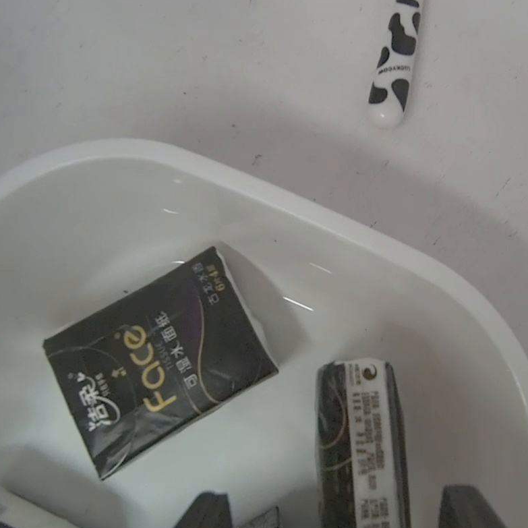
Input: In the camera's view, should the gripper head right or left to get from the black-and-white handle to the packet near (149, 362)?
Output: left
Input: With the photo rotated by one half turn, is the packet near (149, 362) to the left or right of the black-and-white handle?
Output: right
